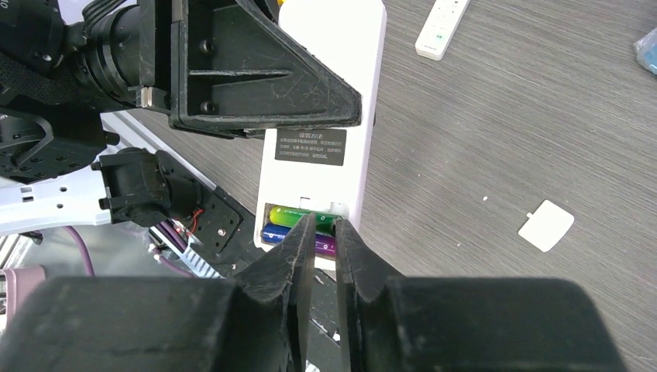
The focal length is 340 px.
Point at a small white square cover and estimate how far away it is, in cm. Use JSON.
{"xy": [546, 225], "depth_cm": 36.3}
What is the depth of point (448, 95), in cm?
41.5
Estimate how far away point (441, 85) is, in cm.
41.9
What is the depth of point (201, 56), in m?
0.16
